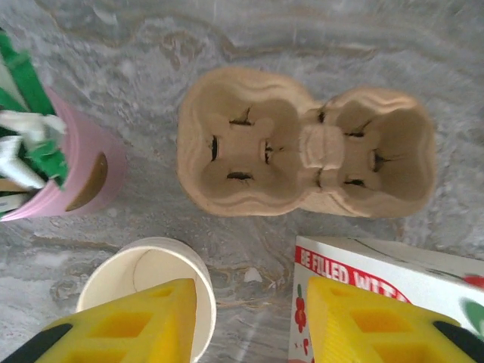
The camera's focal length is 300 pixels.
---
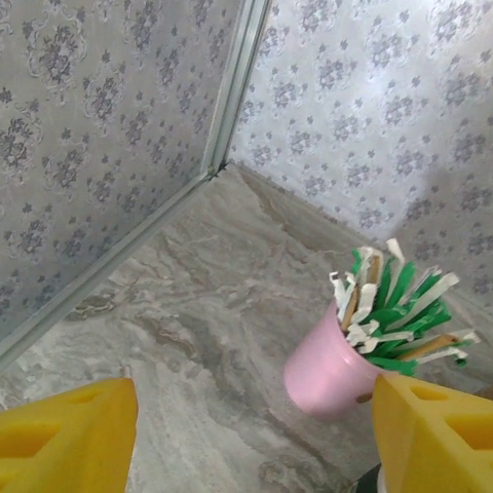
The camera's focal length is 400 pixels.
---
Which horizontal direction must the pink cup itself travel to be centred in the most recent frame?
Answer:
Left
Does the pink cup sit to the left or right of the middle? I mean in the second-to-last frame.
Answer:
Left
